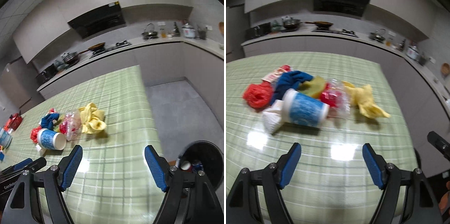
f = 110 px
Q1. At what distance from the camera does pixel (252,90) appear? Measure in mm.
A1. 206

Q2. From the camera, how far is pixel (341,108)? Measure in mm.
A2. 230

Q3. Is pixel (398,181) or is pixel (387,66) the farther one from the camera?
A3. pixel (387,66)

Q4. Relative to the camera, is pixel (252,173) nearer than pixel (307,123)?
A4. Yes.

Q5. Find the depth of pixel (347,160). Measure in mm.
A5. 194

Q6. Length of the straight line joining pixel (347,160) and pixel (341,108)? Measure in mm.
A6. 111

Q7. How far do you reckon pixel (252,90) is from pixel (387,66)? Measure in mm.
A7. 1963

